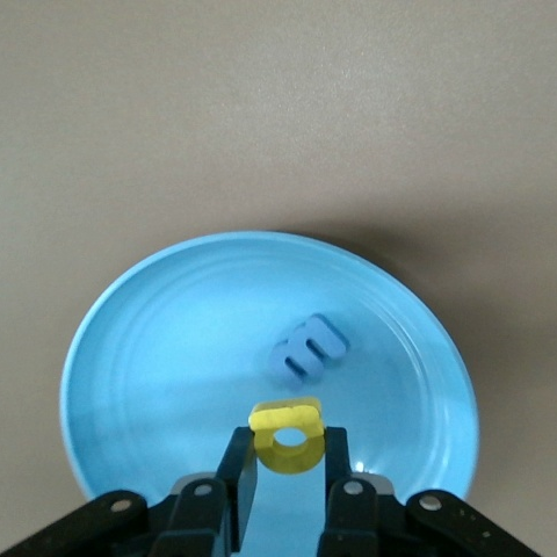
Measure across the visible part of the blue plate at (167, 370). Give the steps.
Actual size ≈ 18.2 cm
Edge pixels: (64, 370), (464, 364)
Size in pixels = √((464 - 64)² + (370 - 364)²) = 400 px
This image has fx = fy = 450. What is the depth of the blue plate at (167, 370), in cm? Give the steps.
Distance = focal length · actual size / size in pixels = 450 · 18.2 / 400 = 20.5 cm
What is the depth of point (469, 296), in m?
0.21
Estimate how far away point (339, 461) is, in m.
0.14
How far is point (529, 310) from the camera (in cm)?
21.2
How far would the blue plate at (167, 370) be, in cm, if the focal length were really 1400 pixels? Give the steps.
Distance = focal length · actual size / size in pixels = 1400 · 18.2 / 400 = 63.7 cm
